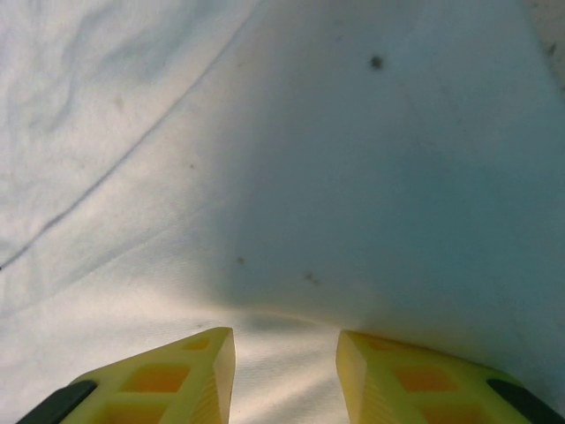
**Question:** Work out which of pixel (83, 69) and pixel (0, 114) is closer to the camera.
A) pixel (0, 114)
B) pixel (83, 69)
**Answer:** B

**Question:** Tell me how far it is between pixel (0, 114) and pixel (112, 135).
A) 0.06 meters
B) 0.11 meters
C) 0.43 meters
D) 0.22 meters
**Answer:** A

**Question:** Which has the larger distance to the camera, pixel (112, 135) or pixel (424, 220)?
A) pixel (112, 135)
B) pixel (424, 220)
**Answer:** A

**Question:** How far into the scene is pixel (287, 326), counting from the camera?
A) 0.05 meters
B) 0.02 meters
C) 0.10 meters
D) 0.03 meters
**Answer:** C

**Question:** How far would I have to move to get from pixel (287, 326) to pixel (83, 69) in a straight line?
A) 0.10 meters
B) 0.18 meters
**Answer:** A

**Question:** is the camera less than 0.13 meters away from pixel (331, 99)
A) No
B) Yes
**Answer:** B

**Question:** How far into the scene is pixel (26, 71), counting from the camera?
A) 0.25 meters
B) 0.12 meters
C) 0.53 meters
**Answer:** B

